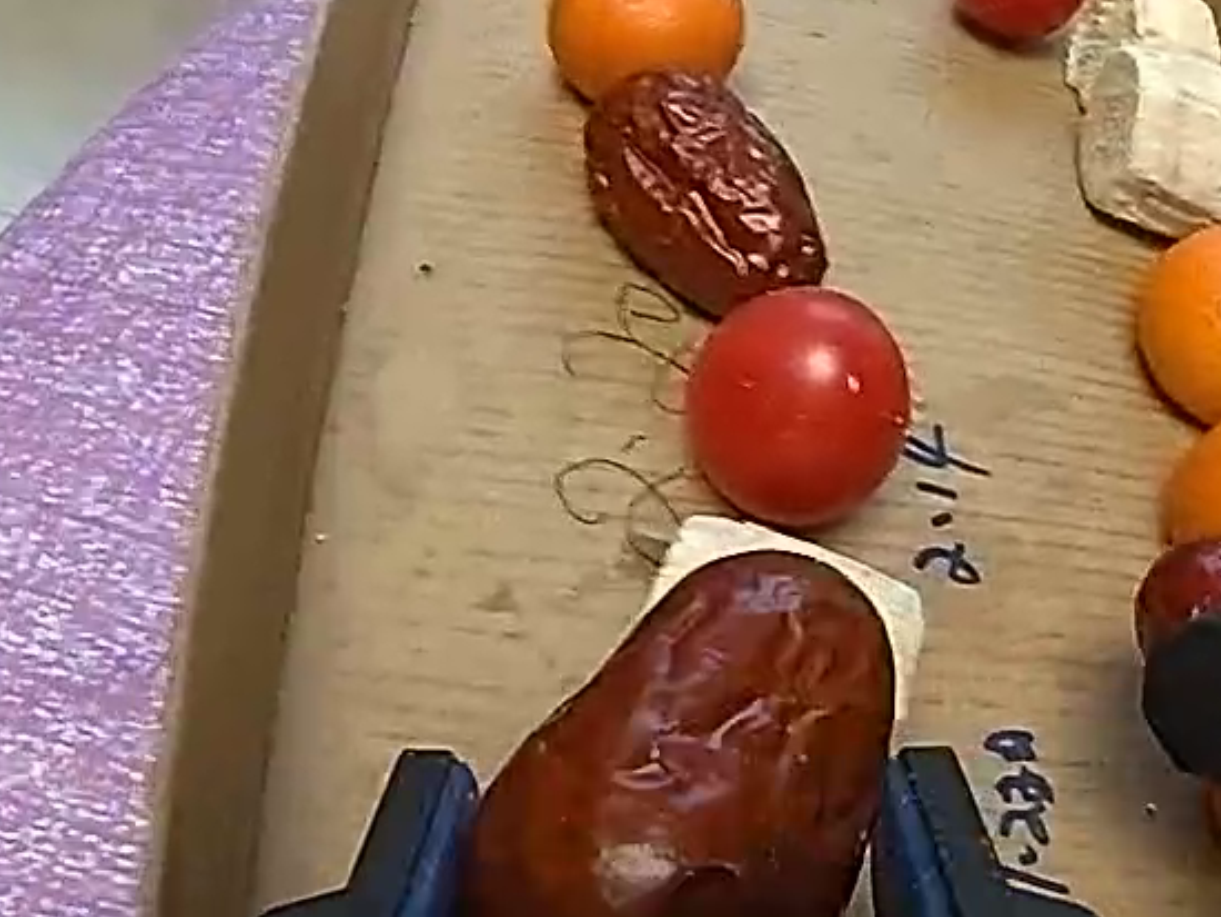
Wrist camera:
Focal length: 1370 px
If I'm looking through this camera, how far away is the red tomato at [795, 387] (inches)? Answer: 6.6 inches
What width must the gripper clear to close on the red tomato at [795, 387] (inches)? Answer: 1.2 inches
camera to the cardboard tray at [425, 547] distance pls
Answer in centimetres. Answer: 17.4 centimetres
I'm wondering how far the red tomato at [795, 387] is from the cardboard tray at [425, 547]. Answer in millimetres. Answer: 52 millimetres
